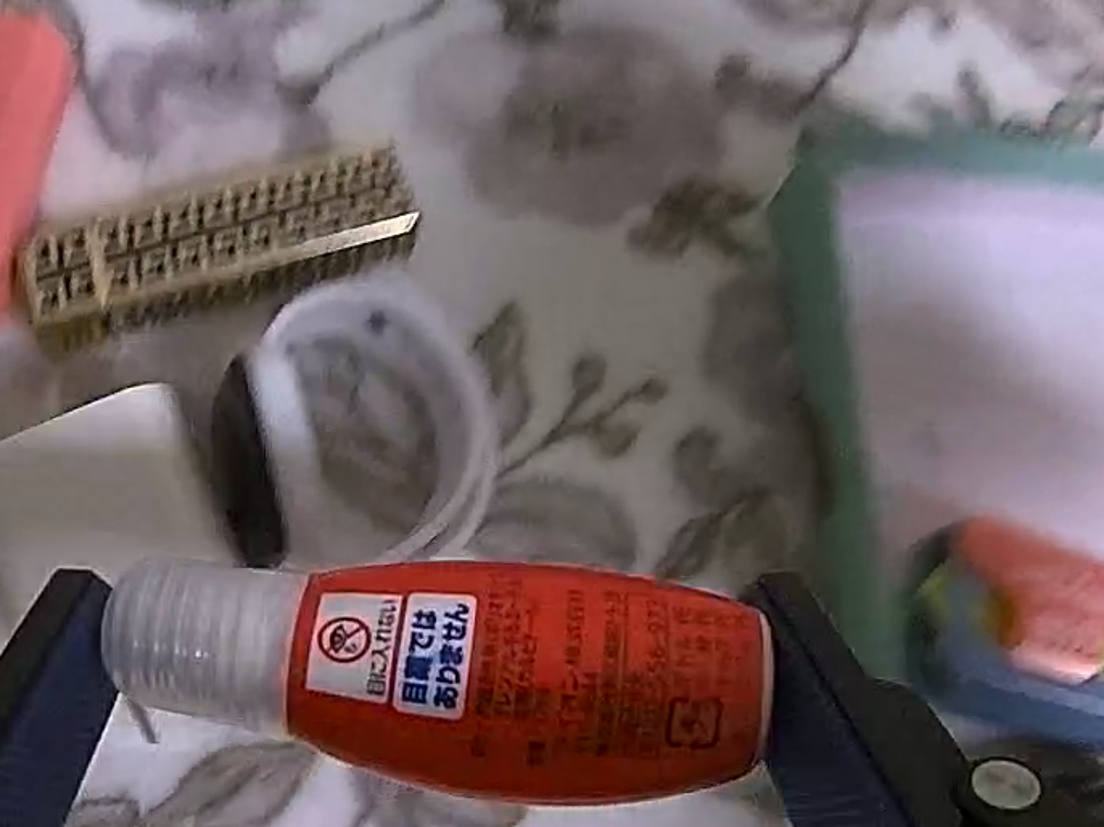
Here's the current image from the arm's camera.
If a sheet slid horizontally across the camera's lens and covered the white block @ (103, 480) before the small red bottle @ (506, 681), which side did it come in from, right or left?
a) left b) right
Answer:
a
Which of the small red bottle @ (506, 681) or the gold patterned bar @ (224, 255) does not have the other one to its left, from the camera's view?
a) the gold patterned bar b) the small red bottle
Answer:
a
Flicking between left and right images of a stereo camera here, which would appear to jump more: the small red bottle @ (506, 681) or the gold patterned bar @ (224, 255)?
a) the small red bottle b) the gold patterned bar
Answer:
a
Suppose someone insists the white block @ (103, 480) is not closer to the camera than the small red bottle @ (506, 681). Are they right or wrong?
a) right b) wrong
Answer:
a
